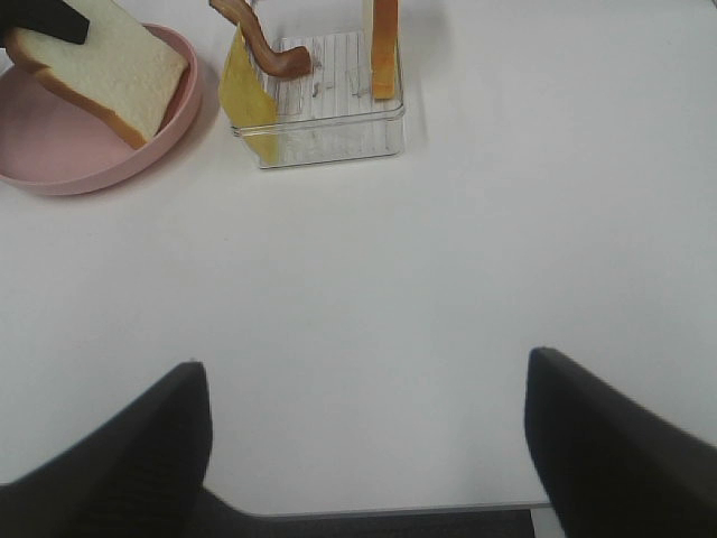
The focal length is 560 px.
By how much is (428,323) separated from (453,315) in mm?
16

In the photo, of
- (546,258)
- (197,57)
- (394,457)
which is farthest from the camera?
(197,57)

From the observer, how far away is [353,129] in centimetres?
41.1

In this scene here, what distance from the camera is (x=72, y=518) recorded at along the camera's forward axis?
0.218ft

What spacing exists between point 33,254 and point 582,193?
1.340ft

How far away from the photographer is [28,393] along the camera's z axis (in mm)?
363

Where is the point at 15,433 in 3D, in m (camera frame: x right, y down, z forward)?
(-0.212, 0.114, 0.350)

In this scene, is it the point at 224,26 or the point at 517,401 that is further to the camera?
the point at 224,26

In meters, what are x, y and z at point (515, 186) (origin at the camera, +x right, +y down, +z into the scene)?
(0.114, -0.045, 0.405)

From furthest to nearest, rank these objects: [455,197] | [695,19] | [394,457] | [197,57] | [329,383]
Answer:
[197,57]
[695,19]
[455,197]
[329,383]
[394,457]

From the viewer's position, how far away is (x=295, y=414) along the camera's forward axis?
1.088 feet

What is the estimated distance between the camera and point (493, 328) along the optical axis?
34.5cm

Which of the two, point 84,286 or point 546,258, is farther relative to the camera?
point 84,286

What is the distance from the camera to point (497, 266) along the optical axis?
0.369 metres

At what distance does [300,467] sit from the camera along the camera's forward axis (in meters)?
0.314

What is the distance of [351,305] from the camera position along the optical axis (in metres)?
0.368

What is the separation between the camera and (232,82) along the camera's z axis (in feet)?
1.362

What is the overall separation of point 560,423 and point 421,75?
0.427 meters

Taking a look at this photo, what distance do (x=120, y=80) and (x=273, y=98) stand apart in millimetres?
126

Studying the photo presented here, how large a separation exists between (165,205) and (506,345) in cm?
27.9

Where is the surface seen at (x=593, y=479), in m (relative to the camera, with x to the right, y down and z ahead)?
(0.038, 0.037, 0.092)

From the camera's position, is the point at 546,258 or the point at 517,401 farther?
the point at 546,258

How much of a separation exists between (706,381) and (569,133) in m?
0.200
